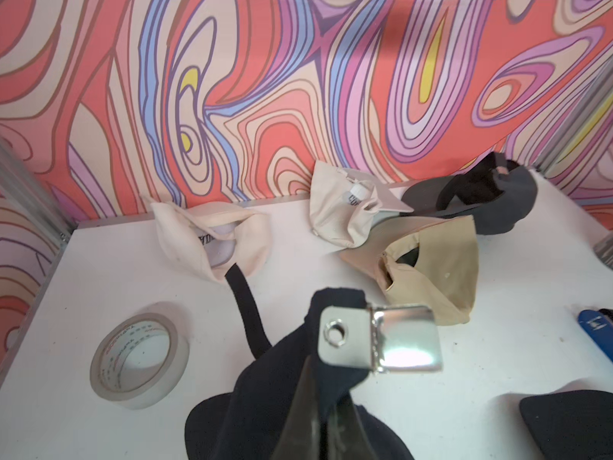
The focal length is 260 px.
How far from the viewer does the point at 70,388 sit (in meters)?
0.346

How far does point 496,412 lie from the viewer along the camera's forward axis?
0.333 metres

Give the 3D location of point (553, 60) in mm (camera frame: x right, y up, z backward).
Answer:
(535, 343, -523)

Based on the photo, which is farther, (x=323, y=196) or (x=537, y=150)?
(x=537, y=150)

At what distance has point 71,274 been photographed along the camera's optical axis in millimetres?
451

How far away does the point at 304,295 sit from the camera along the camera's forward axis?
43.3 centimetres

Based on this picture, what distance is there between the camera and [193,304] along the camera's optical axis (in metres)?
0.421

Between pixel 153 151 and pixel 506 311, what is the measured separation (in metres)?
0.679

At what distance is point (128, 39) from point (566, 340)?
791 mm

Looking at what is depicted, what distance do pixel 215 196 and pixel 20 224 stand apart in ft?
1.011

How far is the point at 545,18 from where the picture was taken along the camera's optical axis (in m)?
0.462

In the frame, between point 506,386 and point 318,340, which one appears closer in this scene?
point 318,340

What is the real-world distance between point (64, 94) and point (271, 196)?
36.7 centimetres

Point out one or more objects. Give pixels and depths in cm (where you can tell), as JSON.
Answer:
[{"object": "tape roll", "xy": [139, 360], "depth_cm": 36.6}, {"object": "long strap", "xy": [246, 315]}, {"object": "navy cap", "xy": [268, 398]}, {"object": "metal buckle", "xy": [382, 339]}]

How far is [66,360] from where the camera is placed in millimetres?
366

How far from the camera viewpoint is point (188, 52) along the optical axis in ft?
1.306

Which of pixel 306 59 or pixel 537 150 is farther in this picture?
pixel 537 150

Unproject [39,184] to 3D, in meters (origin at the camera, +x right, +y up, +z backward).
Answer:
(-0.469, 0.075, -0.477)
